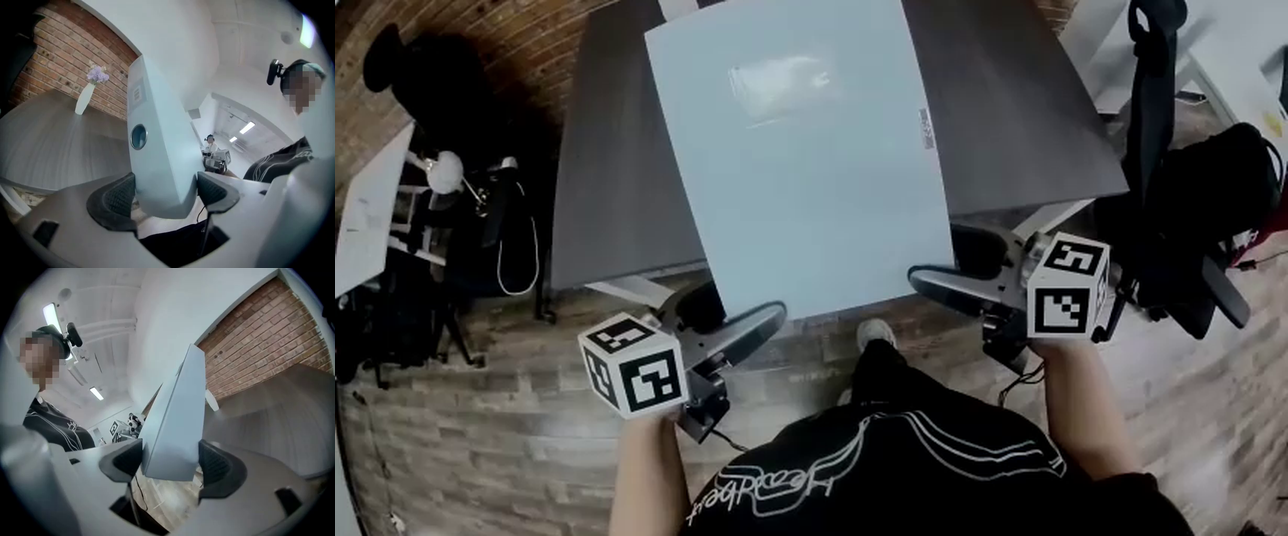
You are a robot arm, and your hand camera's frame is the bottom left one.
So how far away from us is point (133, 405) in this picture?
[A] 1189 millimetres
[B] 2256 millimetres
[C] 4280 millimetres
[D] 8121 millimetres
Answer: C
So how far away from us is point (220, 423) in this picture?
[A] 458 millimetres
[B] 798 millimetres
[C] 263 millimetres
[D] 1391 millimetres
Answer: A
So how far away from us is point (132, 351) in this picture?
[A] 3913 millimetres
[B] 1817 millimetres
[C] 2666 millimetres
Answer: B
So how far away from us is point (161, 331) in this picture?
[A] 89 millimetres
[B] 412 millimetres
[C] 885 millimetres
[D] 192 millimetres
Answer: C
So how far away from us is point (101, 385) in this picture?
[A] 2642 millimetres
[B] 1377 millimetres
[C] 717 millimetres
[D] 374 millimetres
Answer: A
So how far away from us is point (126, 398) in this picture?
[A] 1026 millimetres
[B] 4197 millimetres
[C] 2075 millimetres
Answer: B
